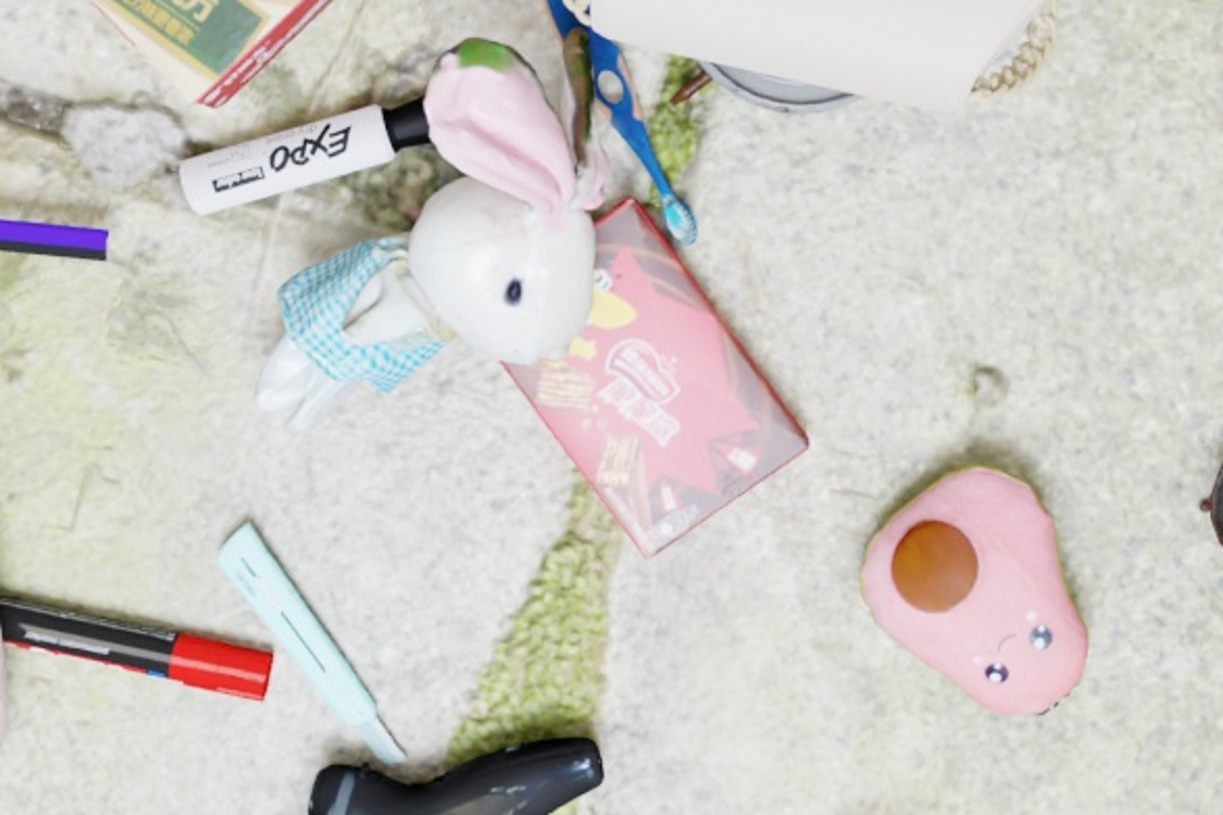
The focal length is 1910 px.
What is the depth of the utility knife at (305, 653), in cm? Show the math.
Opposite edges: (229, 534), (390, 765)
True span across the line of sight ≈ 12.5 cm
Span in pixels = √((390 − 229)² + (765 − 534)²) = 282 px
Distance from the camera = focal length × true span / span in pixels = 1910 × 12.5 / 282 = 84.7 cm
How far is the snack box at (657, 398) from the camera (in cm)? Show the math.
Opposite edges: (595, 218), (775, 471)
True span across the line of sight ≈ 13.4 cm
Span in pixels = √((775 − 595)² + (471 − 218)²) = 310 px
Distance from the camera = focal length × true span / span in pixels = 1910 × 13.4 / 310 = 82.6 cm
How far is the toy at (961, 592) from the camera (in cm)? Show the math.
Opposite edges: (989, 467), (991, 711)
True span across the line of sight ≈ 10.6 cm
Span in pixels = √((991 − 989)² + (711 − 467)²) = 244 px
Distance from the camera = focal length × true span / span in pixels = 1910 × 10.6 / 244 = 83.0 cm
